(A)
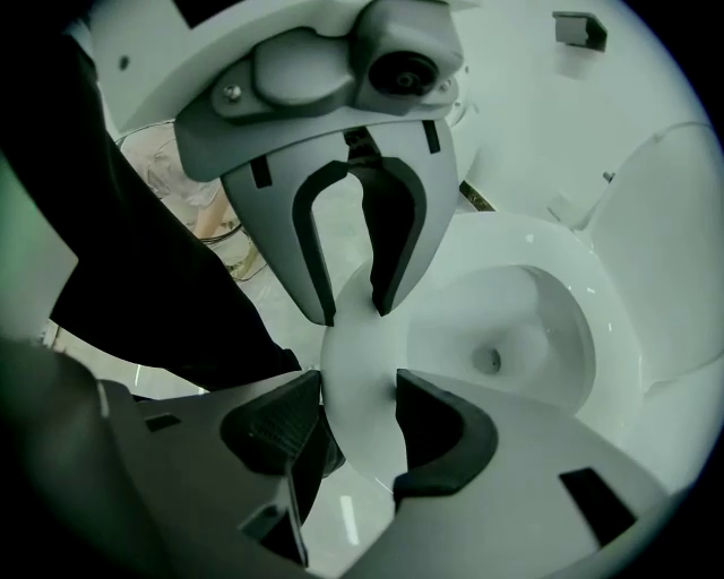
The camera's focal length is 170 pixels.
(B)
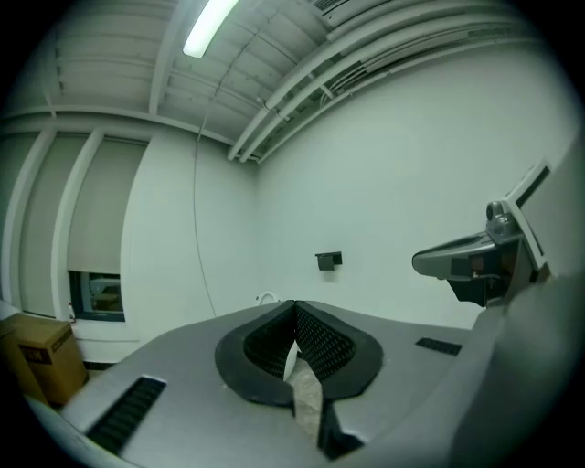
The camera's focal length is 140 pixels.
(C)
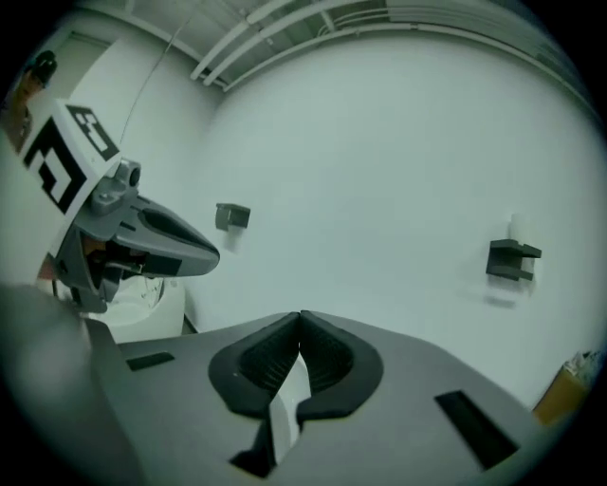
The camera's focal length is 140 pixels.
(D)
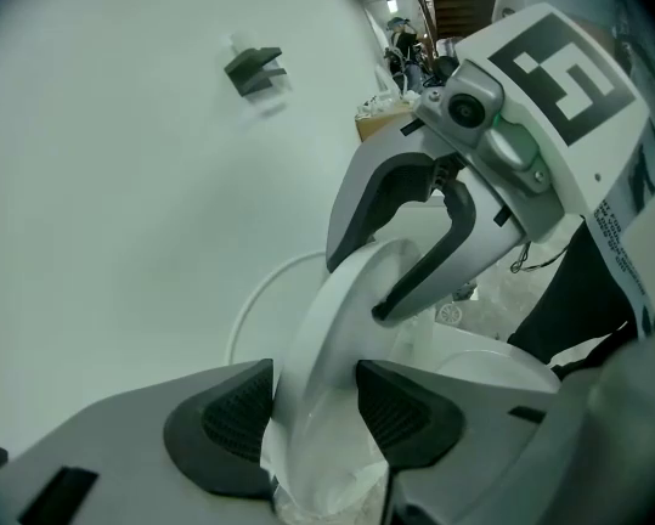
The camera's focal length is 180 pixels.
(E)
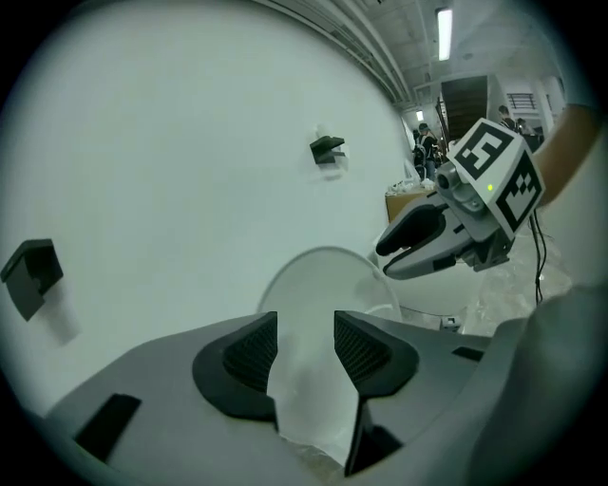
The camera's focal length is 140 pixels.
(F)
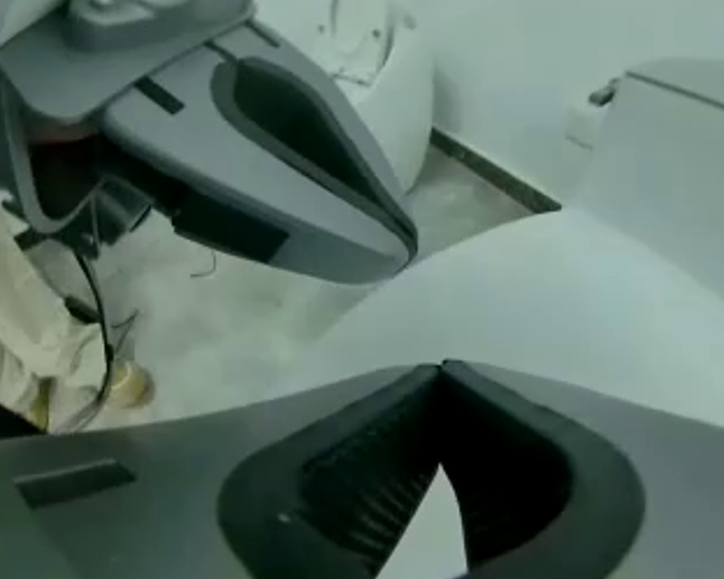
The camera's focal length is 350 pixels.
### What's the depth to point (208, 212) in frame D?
350 mm

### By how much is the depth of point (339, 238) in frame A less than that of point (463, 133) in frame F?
365 mm

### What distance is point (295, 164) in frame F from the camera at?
108 mm

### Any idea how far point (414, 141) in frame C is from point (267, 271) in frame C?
777 mm

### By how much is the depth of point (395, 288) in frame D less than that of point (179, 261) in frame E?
188 mm

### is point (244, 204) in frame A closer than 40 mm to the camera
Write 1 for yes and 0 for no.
0

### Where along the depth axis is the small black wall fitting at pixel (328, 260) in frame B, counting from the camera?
1003 mm

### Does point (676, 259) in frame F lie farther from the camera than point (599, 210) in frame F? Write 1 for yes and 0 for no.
0

